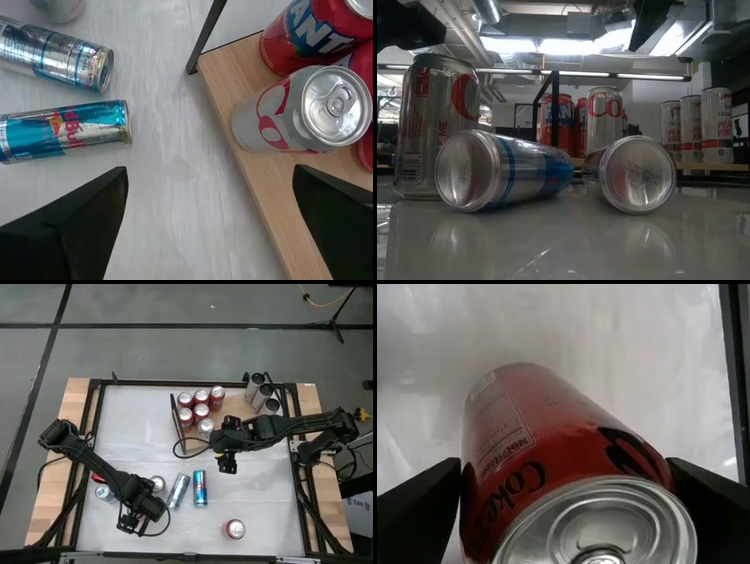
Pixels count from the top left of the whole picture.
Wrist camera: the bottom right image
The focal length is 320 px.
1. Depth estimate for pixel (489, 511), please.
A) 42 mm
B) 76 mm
B) 76 mm
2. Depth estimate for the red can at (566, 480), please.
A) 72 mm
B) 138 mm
A) 72 mm
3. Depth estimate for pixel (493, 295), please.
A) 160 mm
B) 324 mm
A) 160 mm
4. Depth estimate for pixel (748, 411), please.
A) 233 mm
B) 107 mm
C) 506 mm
A) 233 mm
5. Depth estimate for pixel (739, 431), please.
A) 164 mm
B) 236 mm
B) 236 mm
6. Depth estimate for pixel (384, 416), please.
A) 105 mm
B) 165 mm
B) 165 mm
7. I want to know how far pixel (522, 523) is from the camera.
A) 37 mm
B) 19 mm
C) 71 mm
C) 71 mm
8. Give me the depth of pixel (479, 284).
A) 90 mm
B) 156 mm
B) 156 mm
